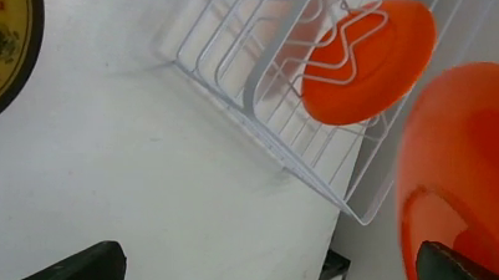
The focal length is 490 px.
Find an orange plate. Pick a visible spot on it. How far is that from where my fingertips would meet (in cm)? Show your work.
Where the fingertips would meet: at (266, 250), depth ≈ 14.9 cm
Orange plate: at (395, 54), depth ≈ 43.6 cm
Ahead = object depth − fingertip depth = 43.6 − 14.9 = 28.7 cm
Right of the fingertips ≈ 10.4 cm
Down from the fingertips ≈ -14.5 cm
Straight-line distance = √(ahead² + right² + down²) = √(28.7² + 10.4² + (-14.5)²) = 33.8 cm
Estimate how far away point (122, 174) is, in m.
0.398
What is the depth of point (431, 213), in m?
0.149
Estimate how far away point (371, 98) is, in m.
0.442
